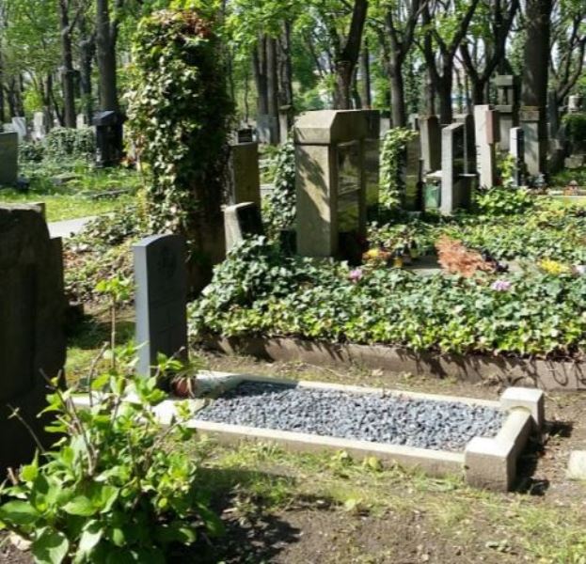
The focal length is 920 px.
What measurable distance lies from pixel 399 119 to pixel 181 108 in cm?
1939

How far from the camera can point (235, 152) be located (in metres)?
10.5

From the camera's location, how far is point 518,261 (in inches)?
401

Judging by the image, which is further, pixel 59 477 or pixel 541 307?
pixel 541 307

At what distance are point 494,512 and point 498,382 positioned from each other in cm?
223

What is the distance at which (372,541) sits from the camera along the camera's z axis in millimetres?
4078

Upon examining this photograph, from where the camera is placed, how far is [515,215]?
45.2 ft

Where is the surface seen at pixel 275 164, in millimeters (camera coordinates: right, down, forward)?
(-239, -1579, 12336)

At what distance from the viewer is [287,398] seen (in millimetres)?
6168

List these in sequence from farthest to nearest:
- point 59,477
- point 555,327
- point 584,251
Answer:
point 584,251
point 555,327
point 59,477

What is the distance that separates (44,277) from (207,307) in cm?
336

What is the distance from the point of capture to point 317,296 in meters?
7.48

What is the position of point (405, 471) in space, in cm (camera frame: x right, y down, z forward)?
(61, 103, 499)

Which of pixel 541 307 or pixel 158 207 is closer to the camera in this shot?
pixel 541 307

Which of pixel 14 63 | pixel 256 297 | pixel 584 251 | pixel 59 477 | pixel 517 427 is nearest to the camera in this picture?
pixel 59 477

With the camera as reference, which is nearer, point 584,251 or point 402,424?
point 402,424

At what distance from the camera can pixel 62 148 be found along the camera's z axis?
30.9m

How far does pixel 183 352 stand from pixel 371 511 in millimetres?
2413

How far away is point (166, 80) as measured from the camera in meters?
8.56

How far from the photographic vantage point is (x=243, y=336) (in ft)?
24.5

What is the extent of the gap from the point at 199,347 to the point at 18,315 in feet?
11.3

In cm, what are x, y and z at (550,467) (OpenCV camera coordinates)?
(143, 103, 513)

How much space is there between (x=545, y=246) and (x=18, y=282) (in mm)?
7720
